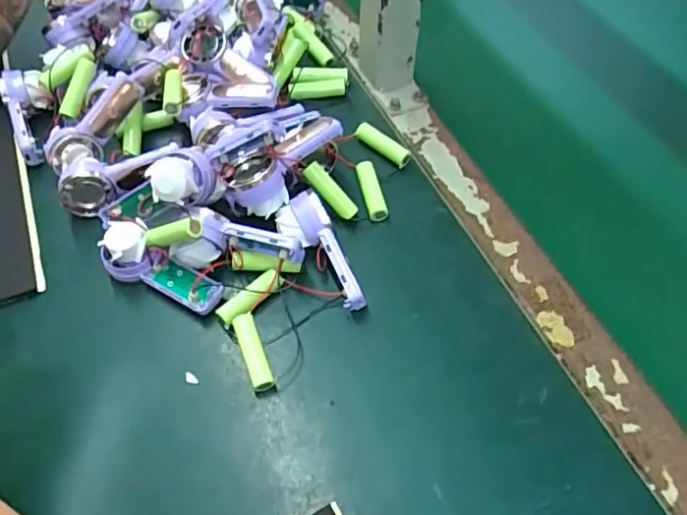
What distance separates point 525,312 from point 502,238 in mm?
62

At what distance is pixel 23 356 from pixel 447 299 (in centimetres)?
28.8

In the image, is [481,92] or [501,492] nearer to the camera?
[501,492]

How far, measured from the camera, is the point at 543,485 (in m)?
0.331

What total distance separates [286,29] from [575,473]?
0.451 m

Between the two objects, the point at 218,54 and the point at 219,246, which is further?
the point at 218,54

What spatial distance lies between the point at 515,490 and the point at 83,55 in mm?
474

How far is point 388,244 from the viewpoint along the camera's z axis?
1.410 feet

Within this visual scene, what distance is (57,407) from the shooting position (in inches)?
14.33

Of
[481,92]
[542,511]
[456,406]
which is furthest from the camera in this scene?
[481,92]

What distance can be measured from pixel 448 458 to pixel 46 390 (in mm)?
256

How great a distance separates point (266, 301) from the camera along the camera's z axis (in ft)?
1.340

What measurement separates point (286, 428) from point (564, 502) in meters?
0.165

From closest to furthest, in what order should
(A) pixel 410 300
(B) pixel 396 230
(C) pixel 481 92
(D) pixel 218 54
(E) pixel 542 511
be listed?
(E) pixel 542 511
(A) pixel 410 300
(B) pixel 396 230
(D) pixel 218 54
(C) pixel 481 92

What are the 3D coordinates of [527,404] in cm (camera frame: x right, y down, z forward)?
(11.2, 9.0, 35.2)

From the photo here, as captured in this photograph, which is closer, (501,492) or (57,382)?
(501,492)

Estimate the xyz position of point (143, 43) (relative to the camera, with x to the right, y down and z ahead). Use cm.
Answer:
(-18.5, -19.7, 53.3)

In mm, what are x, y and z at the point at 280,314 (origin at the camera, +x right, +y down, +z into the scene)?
(-43, 40, 398)

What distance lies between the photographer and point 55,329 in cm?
39.7

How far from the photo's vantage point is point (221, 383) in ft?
1.208

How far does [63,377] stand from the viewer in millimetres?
375

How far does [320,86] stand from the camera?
1.692 ft

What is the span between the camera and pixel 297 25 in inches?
21.90
